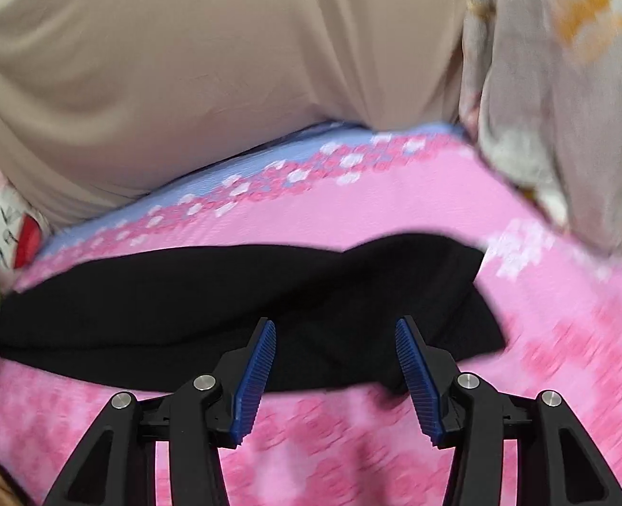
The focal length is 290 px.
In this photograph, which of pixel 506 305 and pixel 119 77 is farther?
pixel 119 77

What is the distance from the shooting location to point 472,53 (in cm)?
32.3

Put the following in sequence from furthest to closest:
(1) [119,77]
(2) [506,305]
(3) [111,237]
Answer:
(3) [111,237] > (1) [119,77] > (2) [506,305]

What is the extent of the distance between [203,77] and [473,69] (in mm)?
444

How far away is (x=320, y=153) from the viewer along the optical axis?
1.727 feet

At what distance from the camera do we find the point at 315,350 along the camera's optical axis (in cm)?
22.2

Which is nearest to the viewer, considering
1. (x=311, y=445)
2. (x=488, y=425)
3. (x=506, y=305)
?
(x=488, y=425)

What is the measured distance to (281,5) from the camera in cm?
34.2

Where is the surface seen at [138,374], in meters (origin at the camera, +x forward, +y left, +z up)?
(0.239, 0.174, -0.120)

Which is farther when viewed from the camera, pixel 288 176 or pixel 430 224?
pixel 288 176

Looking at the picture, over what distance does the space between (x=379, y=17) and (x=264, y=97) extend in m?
0.248

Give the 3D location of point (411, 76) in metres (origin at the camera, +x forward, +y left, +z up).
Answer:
(0.427, -0.170, 0.310)

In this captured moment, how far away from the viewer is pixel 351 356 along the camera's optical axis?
0.208m

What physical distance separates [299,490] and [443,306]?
16.4 cm

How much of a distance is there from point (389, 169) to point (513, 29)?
0.293 metres

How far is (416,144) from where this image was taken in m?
0.469

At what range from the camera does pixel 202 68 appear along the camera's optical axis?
1.328 ft

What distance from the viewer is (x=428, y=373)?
7.9 centimetres

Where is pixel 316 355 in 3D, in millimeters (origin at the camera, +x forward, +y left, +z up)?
(219, -3, -80)

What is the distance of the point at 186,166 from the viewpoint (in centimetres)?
58.9

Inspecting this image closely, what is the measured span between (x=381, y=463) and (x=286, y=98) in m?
0.544

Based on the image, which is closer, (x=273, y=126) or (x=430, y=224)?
(x=430, y=224)

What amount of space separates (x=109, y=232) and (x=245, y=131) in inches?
16.15
